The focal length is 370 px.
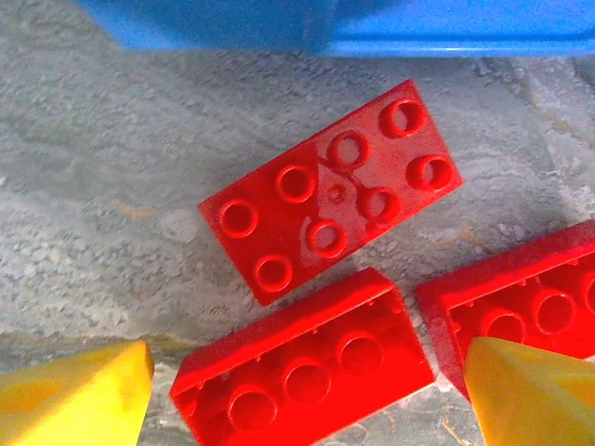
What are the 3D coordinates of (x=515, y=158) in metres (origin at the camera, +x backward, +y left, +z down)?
(-0.118, -0.070, -0.021)

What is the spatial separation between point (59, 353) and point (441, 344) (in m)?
0.117

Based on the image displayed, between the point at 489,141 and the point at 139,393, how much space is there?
0.407 feet

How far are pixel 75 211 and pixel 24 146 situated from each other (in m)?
0.022

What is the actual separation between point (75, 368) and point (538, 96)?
14.9cm

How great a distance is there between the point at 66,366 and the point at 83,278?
0.038 meters

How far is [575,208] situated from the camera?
0.123 metres

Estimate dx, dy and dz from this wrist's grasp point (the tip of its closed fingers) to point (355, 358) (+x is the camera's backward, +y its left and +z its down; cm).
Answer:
(-0.6, -1.3, 0.1)

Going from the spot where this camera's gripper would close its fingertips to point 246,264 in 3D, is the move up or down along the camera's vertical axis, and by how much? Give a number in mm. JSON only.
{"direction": "up", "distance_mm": 25}

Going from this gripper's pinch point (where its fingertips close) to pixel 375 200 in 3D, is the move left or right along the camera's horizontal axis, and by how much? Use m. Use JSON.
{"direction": "right", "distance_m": 0.018}

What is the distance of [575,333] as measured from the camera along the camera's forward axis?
4.25 inches

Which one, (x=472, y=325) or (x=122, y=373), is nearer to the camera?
(x=122, y=373)

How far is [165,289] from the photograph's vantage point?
0.111 meters

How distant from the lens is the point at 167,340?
0.113m

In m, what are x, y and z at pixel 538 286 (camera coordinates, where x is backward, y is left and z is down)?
(-0.104, -0.068, 0.018)

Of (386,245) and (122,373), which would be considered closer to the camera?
(122,373)

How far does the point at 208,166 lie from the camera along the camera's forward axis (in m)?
0.108

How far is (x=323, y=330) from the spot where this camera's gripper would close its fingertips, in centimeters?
1.1

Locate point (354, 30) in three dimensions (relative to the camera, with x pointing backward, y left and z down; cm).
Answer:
(-7.5, -1.1, -4.0)

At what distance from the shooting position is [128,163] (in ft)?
0.345

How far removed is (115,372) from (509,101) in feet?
0.439

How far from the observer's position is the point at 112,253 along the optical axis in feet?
0.353

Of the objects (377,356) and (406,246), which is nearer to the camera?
(377,356)

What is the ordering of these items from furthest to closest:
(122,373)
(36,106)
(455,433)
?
(455,433), (36,106), (122,373)

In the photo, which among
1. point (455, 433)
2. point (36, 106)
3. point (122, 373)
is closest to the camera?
point (122, 373)

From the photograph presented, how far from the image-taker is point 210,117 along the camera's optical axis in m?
0.106

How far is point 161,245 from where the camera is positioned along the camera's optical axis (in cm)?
10.9
